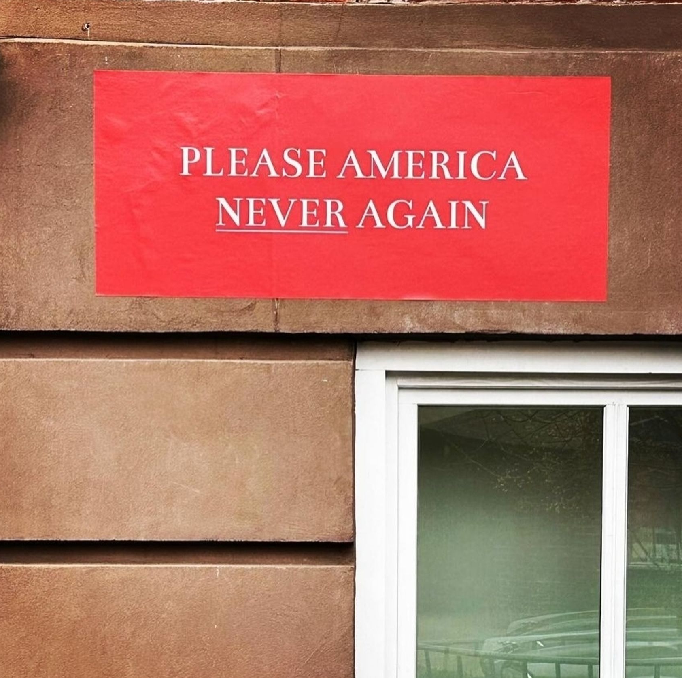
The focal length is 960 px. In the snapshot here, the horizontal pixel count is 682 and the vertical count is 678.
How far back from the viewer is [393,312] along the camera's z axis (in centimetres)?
286

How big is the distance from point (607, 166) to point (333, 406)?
3.54ft

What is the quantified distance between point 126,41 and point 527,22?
118 cm

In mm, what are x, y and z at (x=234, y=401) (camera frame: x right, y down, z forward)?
(-317, 188, 2866)

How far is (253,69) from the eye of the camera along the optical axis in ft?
9.20

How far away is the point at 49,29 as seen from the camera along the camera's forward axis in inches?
110

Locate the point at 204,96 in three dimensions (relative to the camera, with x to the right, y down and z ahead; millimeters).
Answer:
(-403, -713, 2813)

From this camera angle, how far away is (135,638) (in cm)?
287

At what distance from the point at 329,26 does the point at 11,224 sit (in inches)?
43.4

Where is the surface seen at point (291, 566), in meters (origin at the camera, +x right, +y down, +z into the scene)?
(-0.15, 0.68, 2.89)

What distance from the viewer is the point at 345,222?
9.34 ft

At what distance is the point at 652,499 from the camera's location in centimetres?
309

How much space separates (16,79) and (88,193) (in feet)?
1.27

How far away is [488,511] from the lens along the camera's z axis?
10.1ft

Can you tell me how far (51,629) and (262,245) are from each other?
4.28ft

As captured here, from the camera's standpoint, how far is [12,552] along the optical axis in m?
2.89

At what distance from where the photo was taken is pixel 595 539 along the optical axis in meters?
3.08

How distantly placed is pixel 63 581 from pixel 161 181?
1227 millimetres
